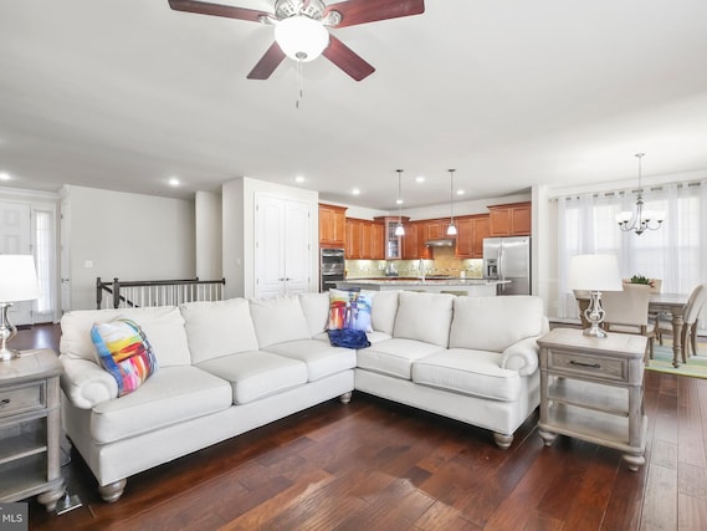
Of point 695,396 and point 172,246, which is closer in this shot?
point 695,396

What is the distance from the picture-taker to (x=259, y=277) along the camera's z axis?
6121 mm

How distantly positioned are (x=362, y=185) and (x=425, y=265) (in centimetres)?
336

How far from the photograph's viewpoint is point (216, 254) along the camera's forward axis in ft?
24.0

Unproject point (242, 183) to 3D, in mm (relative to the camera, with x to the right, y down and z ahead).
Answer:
(-1809, -1336, 5968)

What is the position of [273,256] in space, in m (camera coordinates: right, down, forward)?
(-1.39, -0.15, 6.37)

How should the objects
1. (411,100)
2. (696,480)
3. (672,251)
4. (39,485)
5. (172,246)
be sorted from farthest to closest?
(172,246)
(672,251)
(411,100)
(696,480)
(39,485)

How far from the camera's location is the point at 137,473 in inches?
77.4

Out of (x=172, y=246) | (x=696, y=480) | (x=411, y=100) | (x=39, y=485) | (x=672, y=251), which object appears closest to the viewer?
(x=39, y=485)

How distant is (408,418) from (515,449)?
774mm

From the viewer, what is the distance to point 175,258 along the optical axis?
7.90 meters

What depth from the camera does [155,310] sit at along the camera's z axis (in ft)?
9.01

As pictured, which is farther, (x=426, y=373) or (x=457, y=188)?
(x=457, y=188)

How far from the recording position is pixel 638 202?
567cm

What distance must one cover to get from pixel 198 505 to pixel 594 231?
7.23m

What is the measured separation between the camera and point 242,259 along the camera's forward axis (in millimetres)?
6041

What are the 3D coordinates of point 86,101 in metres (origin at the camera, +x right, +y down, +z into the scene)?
(-2.30, -1.41, 3.10)

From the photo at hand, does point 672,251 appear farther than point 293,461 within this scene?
Yes

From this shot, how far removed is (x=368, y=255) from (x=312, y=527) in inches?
294

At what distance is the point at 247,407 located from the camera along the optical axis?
242 centimetres

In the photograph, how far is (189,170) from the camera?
551 centimetres

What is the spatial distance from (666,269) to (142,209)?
9.38m

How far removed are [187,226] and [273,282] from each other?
3.06 meters
